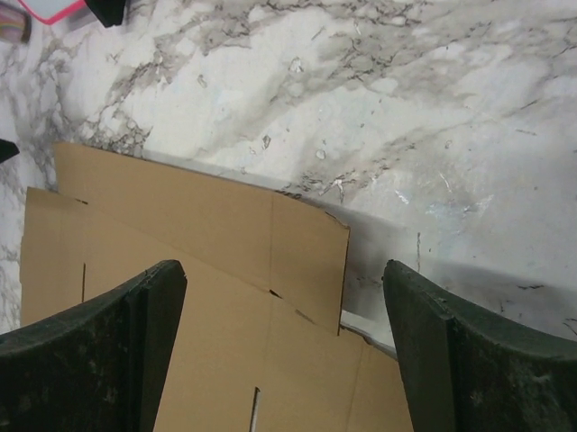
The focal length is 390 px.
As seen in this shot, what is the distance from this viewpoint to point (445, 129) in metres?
0.162

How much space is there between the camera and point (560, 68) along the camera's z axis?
0.135 m

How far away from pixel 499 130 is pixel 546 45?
0.033 meters

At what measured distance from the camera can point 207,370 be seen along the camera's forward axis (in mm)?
269

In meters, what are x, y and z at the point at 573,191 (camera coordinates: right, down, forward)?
(0.099, -0.009, 0.133)

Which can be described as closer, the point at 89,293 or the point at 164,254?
the point at 164,254

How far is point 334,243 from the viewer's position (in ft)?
0.602

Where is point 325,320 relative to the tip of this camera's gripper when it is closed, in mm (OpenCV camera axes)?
(21, 33, 48)

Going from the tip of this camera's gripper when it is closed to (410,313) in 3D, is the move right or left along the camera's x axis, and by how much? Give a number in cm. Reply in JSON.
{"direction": "right", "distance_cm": 3.7}

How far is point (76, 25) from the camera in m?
0.417

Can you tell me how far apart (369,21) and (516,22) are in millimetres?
66

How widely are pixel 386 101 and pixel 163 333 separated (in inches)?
5.35

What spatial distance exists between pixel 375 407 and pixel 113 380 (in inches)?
5.26

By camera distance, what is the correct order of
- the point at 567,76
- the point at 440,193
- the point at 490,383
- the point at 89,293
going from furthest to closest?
1. the point at 89,293
2. the point at 440,193
3. the point at 567,76
4. the point at 490,383

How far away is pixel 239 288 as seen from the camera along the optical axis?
246 millimetres

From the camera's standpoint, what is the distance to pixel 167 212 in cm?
28.8

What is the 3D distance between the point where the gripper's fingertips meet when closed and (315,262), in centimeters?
4.9

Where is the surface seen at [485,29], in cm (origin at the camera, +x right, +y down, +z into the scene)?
(7.8, -7.4, 15.1)

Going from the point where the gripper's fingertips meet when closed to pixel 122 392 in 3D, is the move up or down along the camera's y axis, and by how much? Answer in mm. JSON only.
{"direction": "down", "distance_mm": 24}

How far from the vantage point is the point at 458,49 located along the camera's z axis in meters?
0.158

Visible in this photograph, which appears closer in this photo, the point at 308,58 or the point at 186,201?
the point at 308,58

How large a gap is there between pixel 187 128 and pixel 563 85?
0.226m

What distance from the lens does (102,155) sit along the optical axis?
1.131 ft

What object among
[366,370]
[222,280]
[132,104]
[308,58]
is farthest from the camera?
[132,104]

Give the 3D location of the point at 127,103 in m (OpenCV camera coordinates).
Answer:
(-0.140, -0.099, 0.343)

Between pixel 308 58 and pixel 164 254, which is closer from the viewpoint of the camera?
pixel 308 58
